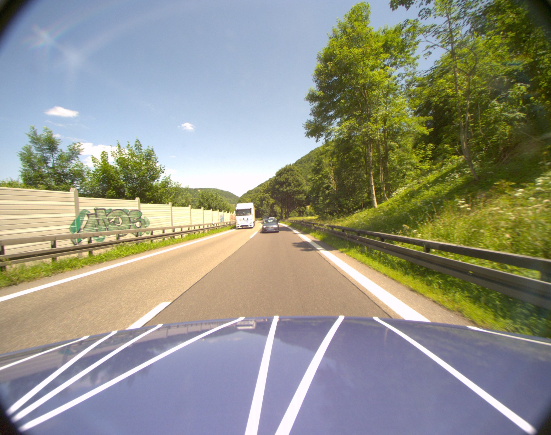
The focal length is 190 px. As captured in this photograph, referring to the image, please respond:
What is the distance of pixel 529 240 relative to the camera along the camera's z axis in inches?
140

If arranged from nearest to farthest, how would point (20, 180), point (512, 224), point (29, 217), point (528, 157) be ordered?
point (512, 224)
point (29, 217)
point (528, 157)
point (20, 180)

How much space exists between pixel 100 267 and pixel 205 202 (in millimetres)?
30374

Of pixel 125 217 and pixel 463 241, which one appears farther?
pixel 125 217

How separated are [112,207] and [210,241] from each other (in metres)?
6.31

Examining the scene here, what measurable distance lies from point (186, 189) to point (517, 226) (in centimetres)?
2908

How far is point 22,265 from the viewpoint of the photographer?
18.6ft

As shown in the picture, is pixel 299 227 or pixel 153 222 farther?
pixel 299 227

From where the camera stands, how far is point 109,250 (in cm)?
849

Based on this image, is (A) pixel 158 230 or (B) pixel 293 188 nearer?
(A) pixel 158 230

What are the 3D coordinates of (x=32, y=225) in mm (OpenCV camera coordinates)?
(-9014, 217, 7146)

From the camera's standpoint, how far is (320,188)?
3964 cm

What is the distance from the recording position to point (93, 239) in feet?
26.2

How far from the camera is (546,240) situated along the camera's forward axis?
3.23m

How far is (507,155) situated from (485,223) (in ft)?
26.1

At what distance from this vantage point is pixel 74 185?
11752mm

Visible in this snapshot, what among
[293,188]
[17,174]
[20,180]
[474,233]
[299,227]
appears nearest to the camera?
[474,233]

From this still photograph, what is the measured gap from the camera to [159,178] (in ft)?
50.9

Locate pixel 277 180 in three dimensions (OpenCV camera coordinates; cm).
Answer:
(28, -1044, 5126)

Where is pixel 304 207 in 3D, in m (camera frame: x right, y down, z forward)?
(7.17, -3.15, 50.34)

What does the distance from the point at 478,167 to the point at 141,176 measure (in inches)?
836

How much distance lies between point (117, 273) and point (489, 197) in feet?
40.1

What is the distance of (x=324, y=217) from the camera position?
41405mm
